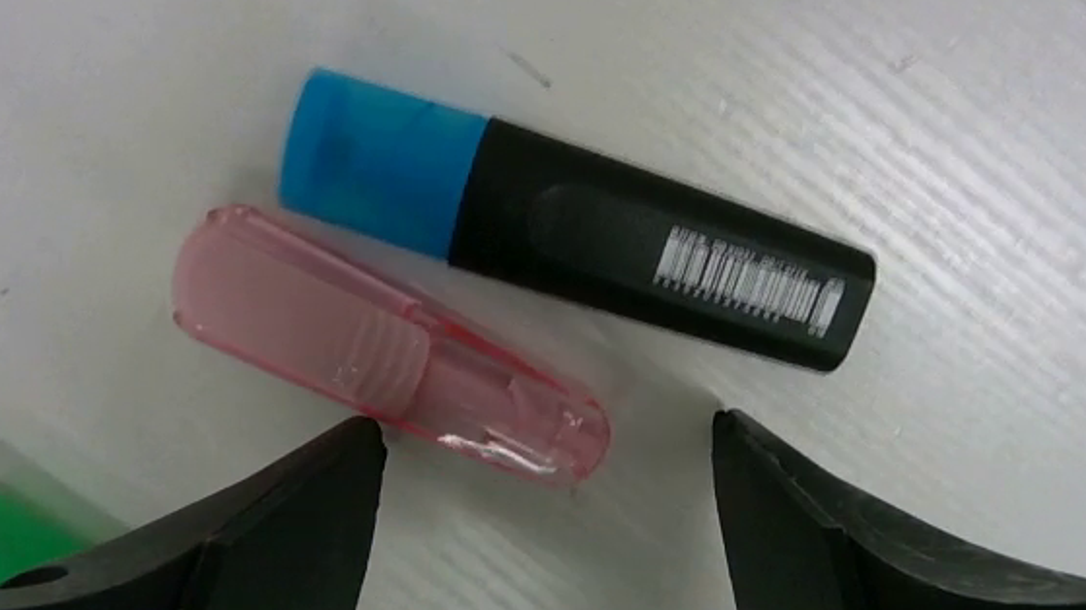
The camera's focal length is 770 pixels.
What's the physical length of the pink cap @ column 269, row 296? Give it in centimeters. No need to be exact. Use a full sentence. Physically, the pink cap @ column 269, row 296 is about 9 centimeters in length.
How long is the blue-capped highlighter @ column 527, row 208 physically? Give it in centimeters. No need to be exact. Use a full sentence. From one end to the other, the blue-capped highlighter @ column 527, row 208 is roughly 10 centimeters.
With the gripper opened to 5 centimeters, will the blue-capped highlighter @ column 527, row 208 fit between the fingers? Yes.
